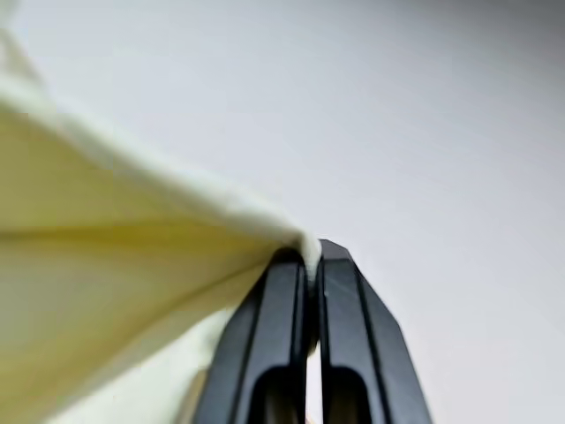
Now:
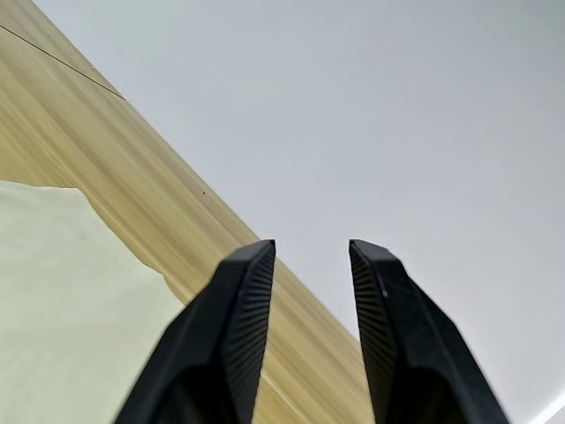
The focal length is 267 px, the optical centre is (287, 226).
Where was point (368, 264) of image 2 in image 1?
on the gripper
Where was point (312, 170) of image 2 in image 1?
hidden
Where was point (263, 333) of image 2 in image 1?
on the gripper
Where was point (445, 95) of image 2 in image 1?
[451, 229]
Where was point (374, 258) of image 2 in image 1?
on the gripper
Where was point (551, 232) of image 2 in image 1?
out of view
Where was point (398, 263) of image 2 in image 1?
on the gripper
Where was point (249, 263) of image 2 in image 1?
on the gripper
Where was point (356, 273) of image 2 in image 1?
on the gripper
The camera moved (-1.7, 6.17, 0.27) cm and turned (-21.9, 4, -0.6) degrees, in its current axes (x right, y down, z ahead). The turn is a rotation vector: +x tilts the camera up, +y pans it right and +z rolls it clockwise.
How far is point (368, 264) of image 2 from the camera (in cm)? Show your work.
Same point in image 1: it moves with the camera, so can't triangulate
Depth ~ 7.2 cm
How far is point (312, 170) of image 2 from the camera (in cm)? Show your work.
Same point in image 1: hidden, so can't triangulate
Depth ~ 60.9 cm
